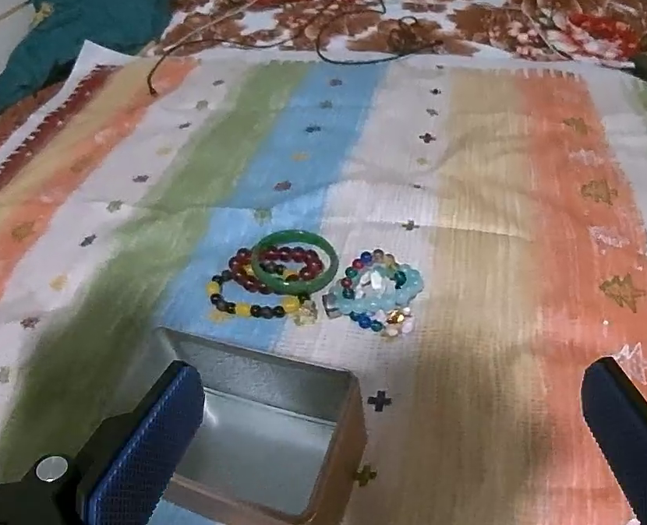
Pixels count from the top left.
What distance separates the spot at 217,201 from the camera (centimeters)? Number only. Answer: 48.8
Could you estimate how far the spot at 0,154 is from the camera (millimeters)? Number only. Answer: 664
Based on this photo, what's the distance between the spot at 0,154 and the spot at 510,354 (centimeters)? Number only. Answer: 80.6
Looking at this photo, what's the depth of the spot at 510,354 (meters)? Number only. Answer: 0.315
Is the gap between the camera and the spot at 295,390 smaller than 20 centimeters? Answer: nope
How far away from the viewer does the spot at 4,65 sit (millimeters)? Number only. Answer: 919
